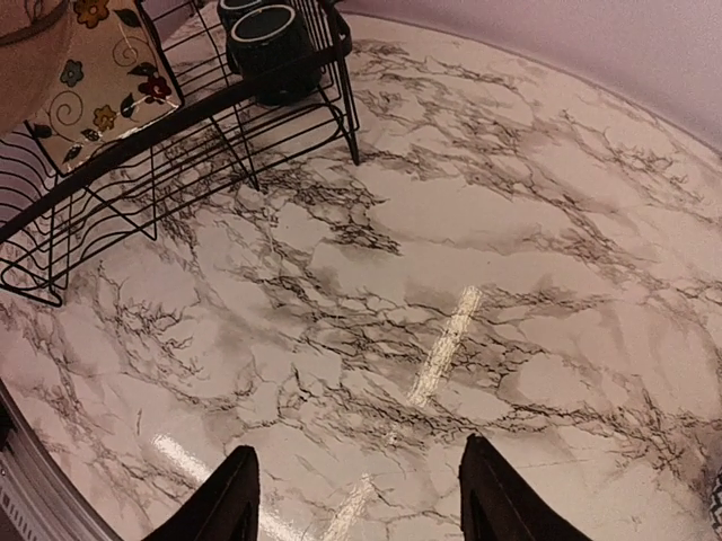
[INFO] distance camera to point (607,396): 265 millimetres
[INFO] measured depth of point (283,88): 381 millimetres
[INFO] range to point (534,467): 256 millimetres
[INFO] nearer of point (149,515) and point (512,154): Point (149,515)
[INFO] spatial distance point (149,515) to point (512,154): 501 millimetres
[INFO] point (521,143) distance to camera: 365 millimetres
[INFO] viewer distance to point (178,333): 342 millimetres
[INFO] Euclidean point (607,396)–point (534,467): 86 millimetres
